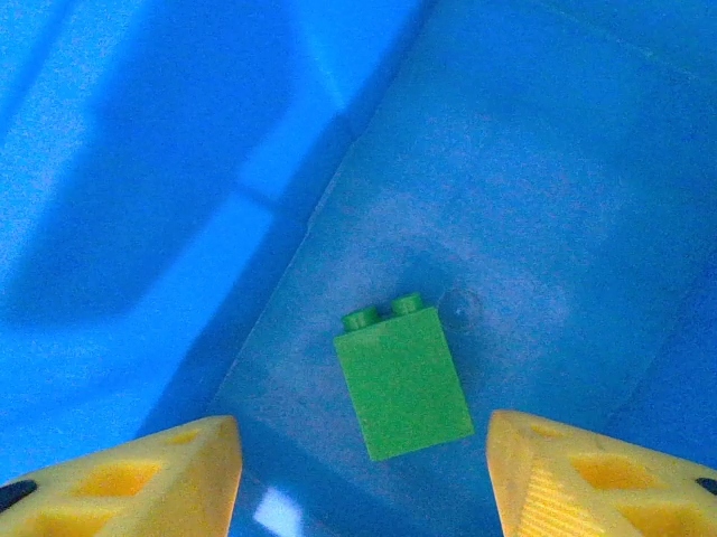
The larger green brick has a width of 30 millimetres.
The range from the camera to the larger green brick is 123 millimetres.
